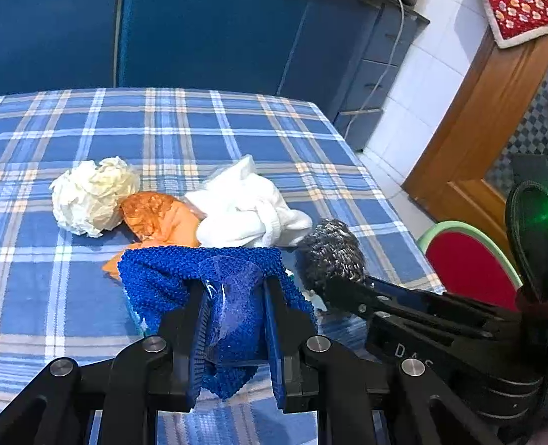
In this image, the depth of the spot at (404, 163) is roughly 142 cm.
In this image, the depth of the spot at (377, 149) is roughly 150 cm.
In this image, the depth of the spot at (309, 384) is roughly 7 cm.
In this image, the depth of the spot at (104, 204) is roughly 17 cm.
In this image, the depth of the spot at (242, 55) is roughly 64 cm.
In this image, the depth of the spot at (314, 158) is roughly 34 cm.
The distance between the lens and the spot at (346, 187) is 32 cm.
